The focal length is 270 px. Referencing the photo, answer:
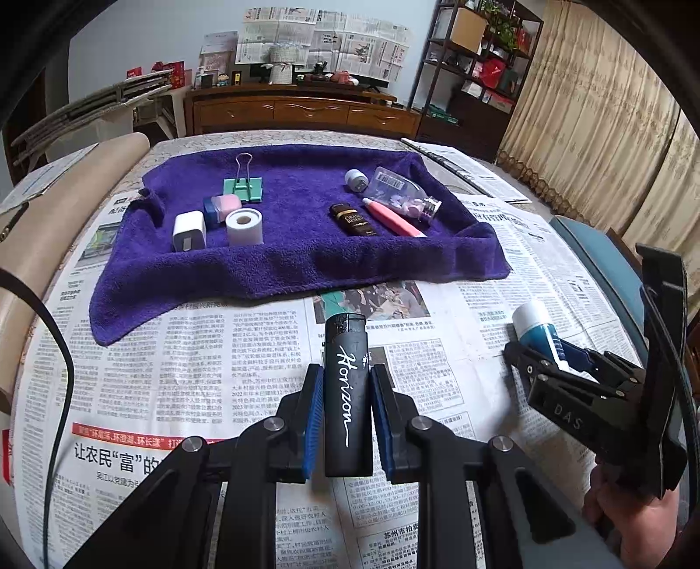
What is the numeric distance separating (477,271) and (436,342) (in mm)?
97

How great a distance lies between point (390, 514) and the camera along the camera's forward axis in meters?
0.11

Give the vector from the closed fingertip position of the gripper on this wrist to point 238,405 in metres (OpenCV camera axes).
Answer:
(-0.060, 0.022, 0.005)

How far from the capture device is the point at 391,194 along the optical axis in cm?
26.7

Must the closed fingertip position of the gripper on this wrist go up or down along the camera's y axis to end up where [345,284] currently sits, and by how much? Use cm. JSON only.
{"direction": "up", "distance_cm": 5.0}

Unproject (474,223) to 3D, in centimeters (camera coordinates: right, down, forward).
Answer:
(13.3, -8.4, 24.7)

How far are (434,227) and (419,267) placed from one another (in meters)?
0.10

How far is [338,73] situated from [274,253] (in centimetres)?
209.2

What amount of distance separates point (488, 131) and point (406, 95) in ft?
2.93

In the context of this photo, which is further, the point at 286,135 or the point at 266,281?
the point at 286,135

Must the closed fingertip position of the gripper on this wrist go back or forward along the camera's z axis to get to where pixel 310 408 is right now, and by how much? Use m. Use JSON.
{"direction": "back", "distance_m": 0.043}

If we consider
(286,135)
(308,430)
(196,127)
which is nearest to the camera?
(308,430)

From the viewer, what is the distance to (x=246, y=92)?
1384 mm

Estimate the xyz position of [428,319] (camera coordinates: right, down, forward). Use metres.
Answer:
(0.063, 0.011, 0.199)

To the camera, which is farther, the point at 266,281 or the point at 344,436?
the point at 266,281

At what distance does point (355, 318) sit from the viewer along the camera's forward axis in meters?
0.13

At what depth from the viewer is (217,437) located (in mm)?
121

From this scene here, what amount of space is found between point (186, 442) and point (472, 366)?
0.599ft

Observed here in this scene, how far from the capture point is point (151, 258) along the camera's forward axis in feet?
0.47

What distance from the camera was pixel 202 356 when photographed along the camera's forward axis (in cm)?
14.8

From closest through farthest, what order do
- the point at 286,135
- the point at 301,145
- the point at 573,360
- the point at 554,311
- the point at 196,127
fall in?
the point at 573,360
the point at 554,311
the point at 301,145
the point at 286,135
the point at 196,127

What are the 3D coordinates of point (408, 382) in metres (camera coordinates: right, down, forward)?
(0.040, 0.050, 0.163)

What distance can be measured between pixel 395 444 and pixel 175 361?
140 mm

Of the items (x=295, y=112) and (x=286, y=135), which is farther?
(x=295, y=112)

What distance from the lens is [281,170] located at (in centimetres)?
30.4

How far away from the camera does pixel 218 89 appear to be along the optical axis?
1.27 metres

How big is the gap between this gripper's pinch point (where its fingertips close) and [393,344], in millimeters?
60
